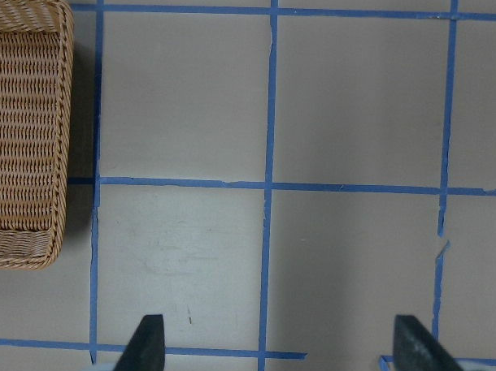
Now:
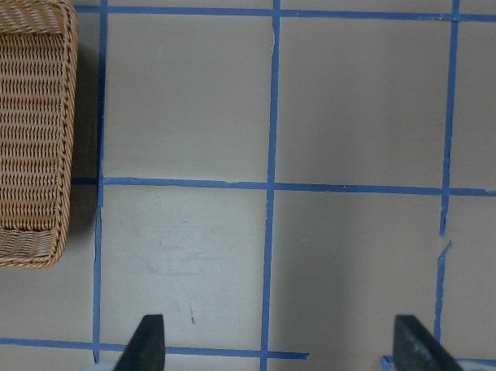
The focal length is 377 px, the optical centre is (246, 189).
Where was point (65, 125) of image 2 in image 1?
[61, 124]
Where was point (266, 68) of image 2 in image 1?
[263, 67]
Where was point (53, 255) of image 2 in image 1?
[49, 255]
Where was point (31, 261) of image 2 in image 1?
[27, 262]
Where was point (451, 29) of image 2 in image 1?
[450, 28]
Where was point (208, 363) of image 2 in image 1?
[206, 363]
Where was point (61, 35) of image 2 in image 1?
[56, 33]
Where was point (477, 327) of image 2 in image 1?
[475, 327]
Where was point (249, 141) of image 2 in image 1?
[246, 140]
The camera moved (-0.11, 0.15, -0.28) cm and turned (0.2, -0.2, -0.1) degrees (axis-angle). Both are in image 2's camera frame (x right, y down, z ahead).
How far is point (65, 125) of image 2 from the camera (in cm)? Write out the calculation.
Match in image 1: (61, 124)
Lens distortion: small
With the camera's turn undone = (61, 124) rotated by (-0.2, 0.2, 0.1) degrees = (63, 125)
Disparity in x = 63 − 65 = -2 px, too small to triangulate
Depth ≈ 46.7 cm
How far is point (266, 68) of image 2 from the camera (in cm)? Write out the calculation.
Match in image 1: (263, 67)
Lens distortion: small
With the camera's turn undone = (263, 67) rotated by (-0.2, 0.2, 0.1) degrees = (265, 68)
Disparity in x = 265 − 266 = -1 px, too small to triangulate
Depth ≈ 51.8 cm
